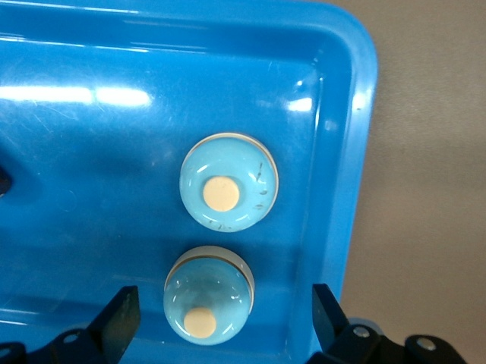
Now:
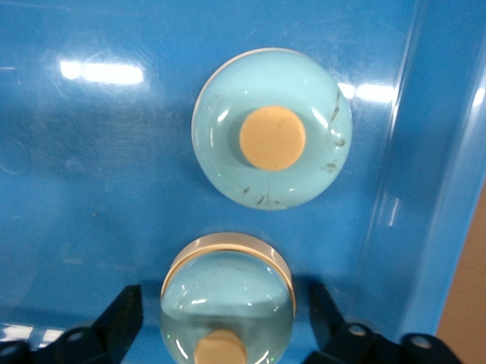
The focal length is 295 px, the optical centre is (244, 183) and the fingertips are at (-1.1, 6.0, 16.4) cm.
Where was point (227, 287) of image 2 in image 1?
[203, 280]
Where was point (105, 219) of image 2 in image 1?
[126, 239]
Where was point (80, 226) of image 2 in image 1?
[109, 245]
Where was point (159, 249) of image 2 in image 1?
[163, 258]
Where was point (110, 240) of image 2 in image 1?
[129, 253]
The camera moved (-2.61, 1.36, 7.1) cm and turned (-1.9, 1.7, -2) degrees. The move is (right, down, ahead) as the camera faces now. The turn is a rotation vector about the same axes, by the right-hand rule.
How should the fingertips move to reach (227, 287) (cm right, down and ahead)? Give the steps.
In image 1: (203, 280)
Lens distortion: small
Corrected for the turn = (203, 280) rotated by (1.9, -1.7, 2) degrees = (191, 268)
Disparity in x = 191 - 227 = -36 px
Pixels from centre = 191 - 244 = -53 px
Depth = (focal length * move right - pixels from centre * move ahead) / disparity = (295 * (-2.61) - (-53) * 7.1) / (-36) = (-769.95 - (-376.3)) / (-36) = -393.65 / (-36) = 10.9 cm
Right of the camera = (x - centre x) * depth / focal length = (227 - 244) * 10.9 / 295 = -0.6 cm
Down from the camera = (y - centre y) * depth / focal length = (287 - 183) * 10.9 / 295 = 3.8 cm
From the fingertips = (right, down, depth) - fingertips = (-0.6, 3.8, 10.9) - (-1.1, 6.0, 16.4) = (0.5, -2.2, -5.5) cm
If I closed now, would that point be between the fingertips? no
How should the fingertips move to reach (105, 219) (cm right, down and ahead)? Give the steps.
In image 1: (126, 239)
Lens distortion: small
Corrected for the turn = (126, 239) rotated by (1.9, -1.7, 2) degrees = (115, 225)
Disparity in x = 115 - 105 = 10 px
Pixels from centre = 115 - 244 = -129 px
Depth = (focal length * move right - pixels from centre * move ahead) / disparity = (295 * (-2.61) - (-129) * 7.1) / 10 = (-769.95 - (-915.9)) / 10 = 145.95 / 10 = 14.6 cm
Right of the camera = (x - centre x) * depth / focal length = (105 - 244) * 14.6 / 295 = -6.9 cm
Down from the camera = (y - centre y) * depth / focal length = (219 - 183) * 14.6 / 295 = 1.8 cm
From the fingertips = (right, down, depth) - fingertips = (-6.9, 1.8, 14.6) - (-1.1, 6.0, 16.4) = (-5.8, -4.2, -1.8) cm
If I closed now, would that point be between the fingertips? no
